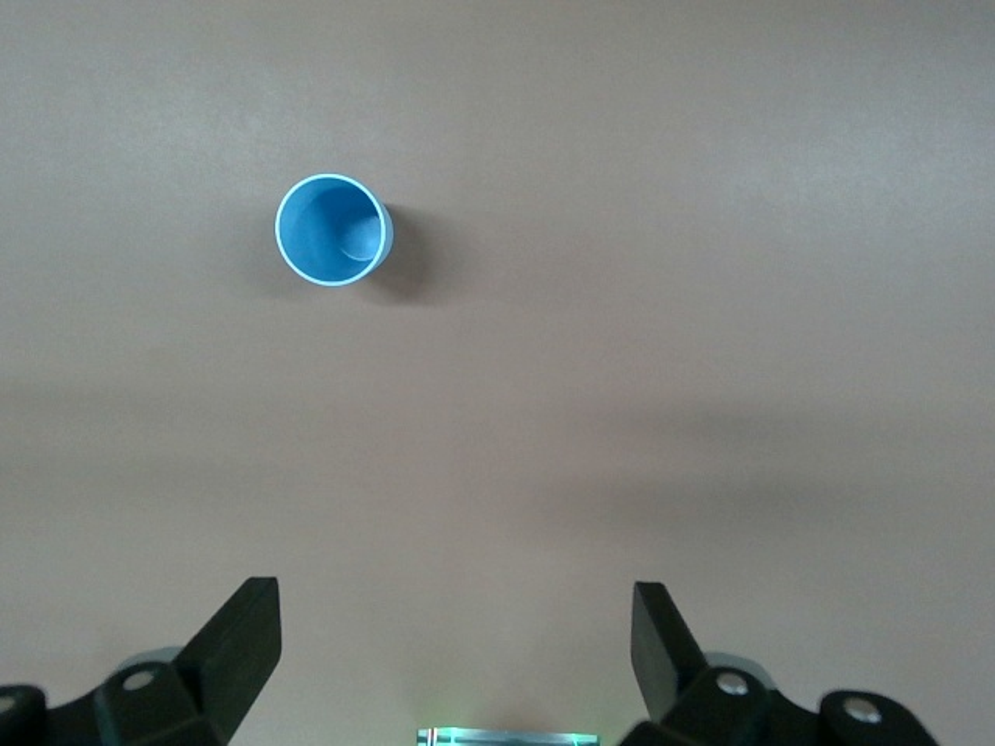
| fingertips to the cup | 0.13 metres left, 0.15 metres up, 0.37 metres forward. |
